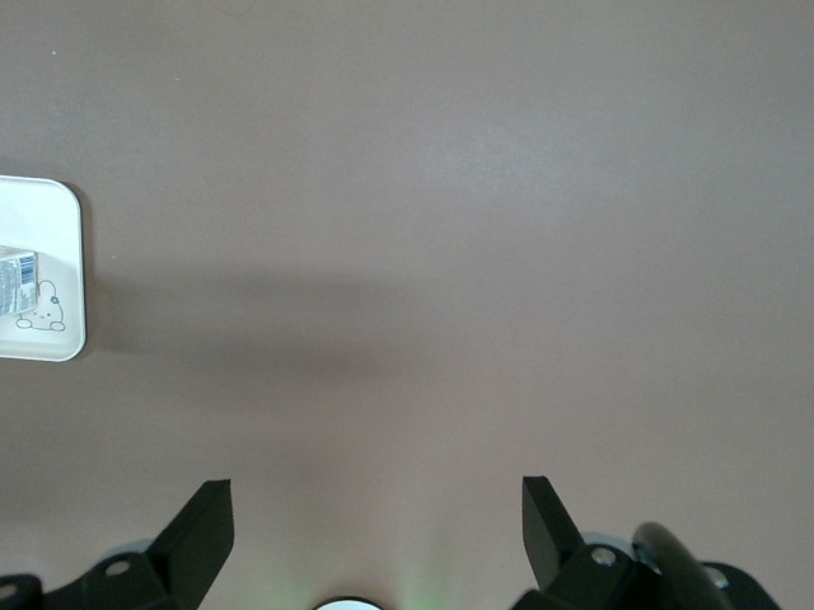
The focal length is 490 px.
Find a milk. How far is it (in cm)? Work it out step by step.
Location: (12, 280)
Edge pixels: (19, 249), (19, 314)
Size in pixels = 314 − 249 = 65 px
True size ≈ 7.7 cm
Depth = focal length × true size ÷ size in pixels = 490 × 7.7 ÷ 65 = 58.0 cm
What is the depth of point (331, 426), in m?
0.63
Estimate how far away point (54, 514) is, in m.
0.65
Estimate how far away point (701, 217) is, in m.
0.57
